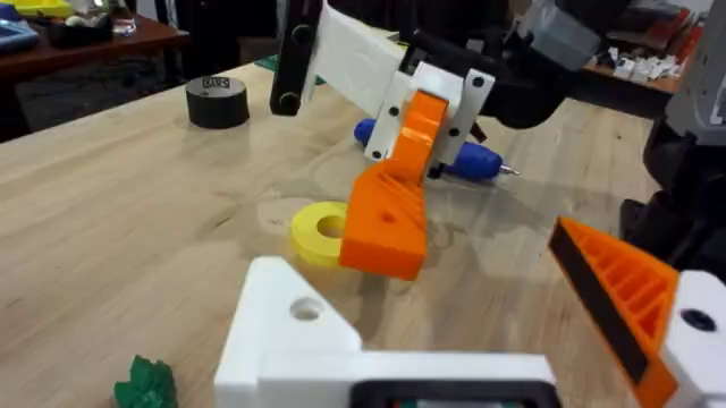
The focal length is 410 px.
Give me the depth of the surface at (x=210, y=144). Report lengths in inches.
22.1

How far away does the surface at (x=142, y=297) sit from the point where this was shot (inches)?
13.6

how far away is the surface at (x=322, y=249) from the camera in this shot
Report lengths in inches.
15.5

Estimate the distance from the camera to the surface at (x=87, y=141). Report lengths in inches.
21.1

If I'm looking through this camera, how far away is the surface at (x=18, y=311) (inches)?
12.7

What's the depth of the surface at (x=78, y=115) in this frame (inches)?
97.3

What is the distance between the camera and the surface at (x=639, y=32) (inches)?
65.6

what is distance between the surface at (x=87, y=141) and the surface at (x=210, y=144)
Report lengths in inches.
6.0

